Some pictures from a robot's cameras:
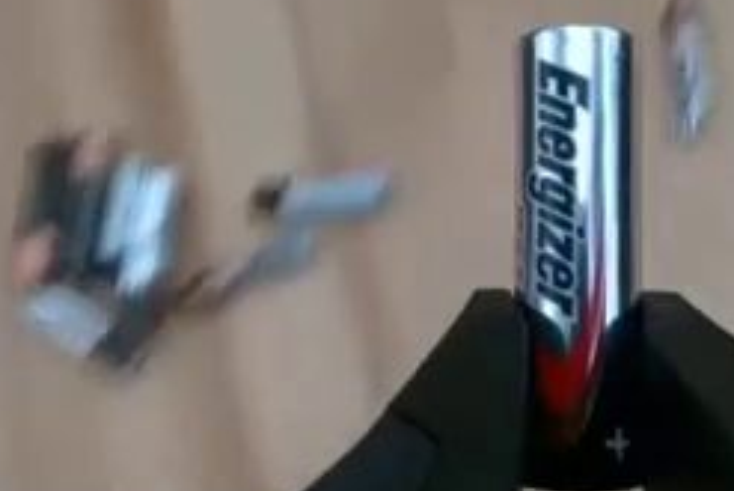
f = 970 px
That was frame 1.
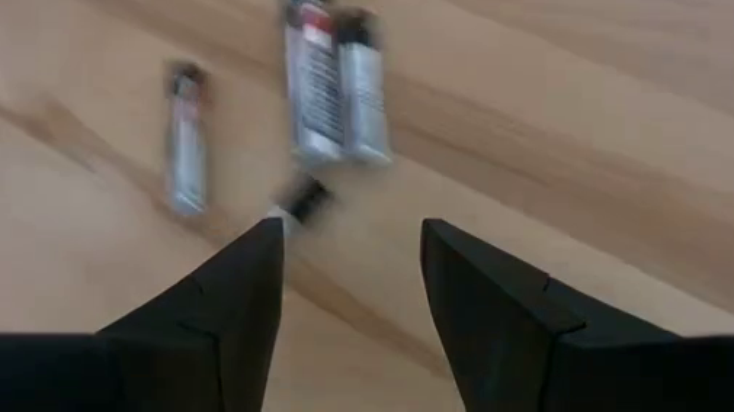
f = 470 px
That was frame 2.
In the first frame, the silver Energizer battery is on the right.
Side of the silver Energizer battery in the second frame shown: left.
